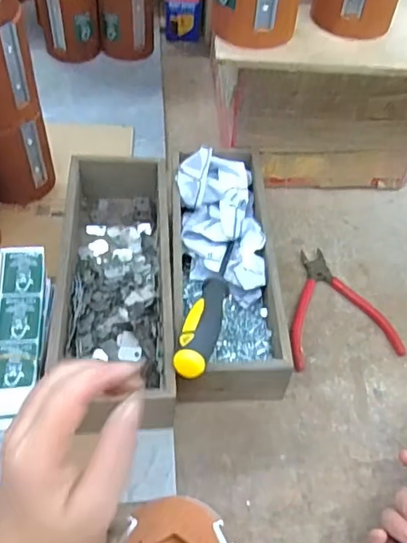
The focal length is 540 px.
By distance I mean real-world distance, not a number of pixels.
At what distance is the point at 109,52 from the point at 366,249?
48.2 centimetres

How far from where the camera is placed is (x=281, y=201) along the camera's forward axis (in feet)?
2.138

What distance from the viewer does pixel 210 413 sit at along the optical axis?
485 mm

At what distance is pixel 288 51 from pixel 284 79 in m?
0.062

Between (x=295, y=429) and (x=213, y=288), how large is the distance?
5.71 inches

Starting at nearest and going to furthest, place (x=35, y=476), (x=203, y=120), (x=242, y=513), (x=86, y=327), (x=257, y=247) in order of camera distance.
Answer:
(x=35, y=476)
(x=242, y=513)
(x=86, y=327)
(x=257, y=247)
(x=203, y=120)

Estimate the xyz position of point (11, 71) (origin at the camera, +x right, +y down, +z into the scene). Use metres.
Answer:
(-0.179, -0.187, 0.507)

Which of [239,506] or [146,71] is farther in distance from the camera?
[146,71]

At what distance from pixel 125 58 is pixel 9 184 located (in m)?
0.328

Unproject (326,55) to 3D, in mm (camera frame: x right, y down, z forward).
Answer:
(112, -197, 485)

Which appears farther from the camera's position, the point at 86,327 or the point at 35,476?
the point at 86,327

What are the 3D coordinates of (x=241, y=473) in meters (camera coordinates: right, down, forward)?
(0.032, 0.170, 0.453)

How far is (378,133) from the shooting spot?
0.607 metres

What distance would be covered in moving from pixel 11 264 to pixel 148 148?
0.914 ft

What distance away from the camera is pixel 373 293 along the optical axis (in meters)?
0.579

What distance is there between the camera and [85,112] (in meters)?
0.739

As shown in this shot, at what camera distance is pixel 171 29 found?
84.2cm

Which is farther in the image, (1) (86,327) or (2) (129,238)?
(2) (129,238)

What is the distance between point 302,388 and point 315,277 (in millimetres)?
130

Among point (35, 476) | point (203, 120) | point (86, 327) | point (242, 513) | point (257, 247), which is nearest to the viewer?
point (35, 476)

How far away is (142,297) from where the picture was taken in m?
0.517

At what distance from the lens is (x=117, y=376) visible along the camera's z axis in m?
0.283

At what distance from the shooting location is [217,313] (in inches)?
18.31
